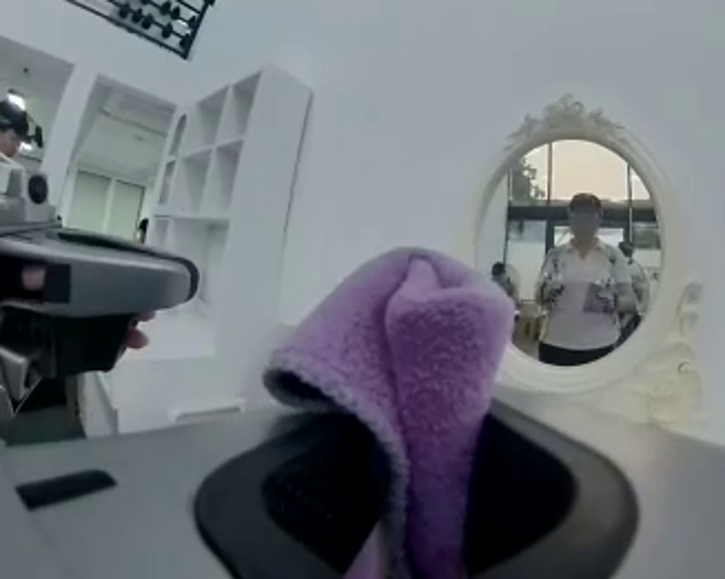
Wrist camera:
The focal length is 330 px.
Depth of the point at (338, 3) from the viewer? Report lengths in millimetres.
1267 mm
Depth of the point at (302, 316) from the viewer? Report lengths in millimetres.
1279 mm
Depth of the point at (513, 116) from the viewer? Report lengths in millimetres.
736 mm
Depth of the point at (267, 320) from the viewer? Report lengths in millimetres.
1367 mm
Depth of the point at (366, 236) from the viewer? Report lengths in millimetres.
1066 mm
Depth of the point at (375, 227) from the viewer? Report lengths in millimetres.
1043 mm
